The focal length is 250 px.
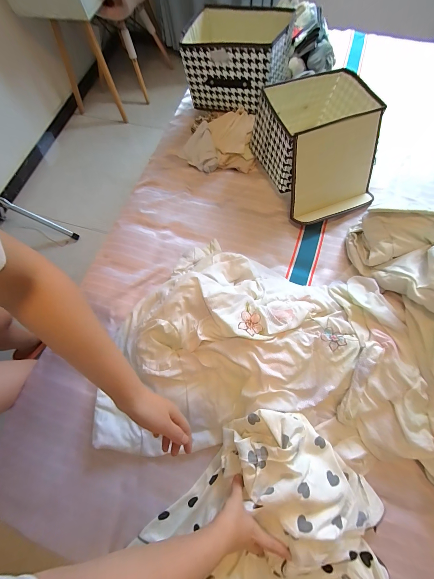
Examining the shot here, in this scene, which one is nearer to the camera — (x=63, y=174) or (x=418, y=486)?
(x=418, y=486)

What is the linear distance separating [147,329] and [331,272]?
1.568ft

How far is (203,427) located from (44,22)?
6.264 ft

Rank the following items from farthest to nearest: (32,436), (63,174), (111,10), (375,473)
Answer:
(63,174)
(111,10)
(32,436)
(375,473)

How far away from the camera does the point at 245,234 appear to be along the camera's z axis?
68.7 cm

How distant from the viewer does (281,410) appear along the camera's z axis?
1.533 ft

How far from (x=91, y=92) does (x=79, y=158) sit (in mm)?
502

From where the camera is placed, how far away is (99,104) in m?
1.585

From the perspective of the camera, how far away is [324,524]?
40.7cm

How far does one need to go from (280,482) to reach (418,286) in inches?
17.61

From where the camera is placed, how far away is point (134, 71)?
1.483 m

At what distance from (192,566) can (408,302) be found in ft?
1.887

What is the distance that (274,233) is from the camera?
0.687 metres

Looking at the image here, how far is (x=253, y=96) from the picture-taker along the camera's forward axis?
694 mm

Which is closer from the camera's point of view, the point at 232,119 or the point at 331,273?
the point at 331,273

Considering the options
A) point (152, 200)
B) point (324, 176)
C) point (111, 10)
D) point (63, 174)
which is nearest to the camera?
point (324, 176)

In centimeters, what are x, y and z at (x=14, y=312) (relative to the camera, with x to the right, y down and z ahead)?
(-23.7, 2.7, 28.8)

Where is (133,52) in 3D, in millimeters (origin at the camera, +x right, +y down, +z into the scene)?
(-497, -1407, 1467)

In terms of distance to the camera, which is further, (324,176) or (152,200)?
(152,200)

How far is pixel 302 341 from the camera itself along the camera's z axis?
1.628 ft

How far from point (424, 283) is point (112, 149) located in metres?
1.689

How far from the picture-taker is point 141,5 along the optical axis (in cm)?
133.3

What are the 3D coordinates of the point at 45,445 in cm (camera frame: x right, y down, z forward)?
(-37.7, 34.3, 54.3)
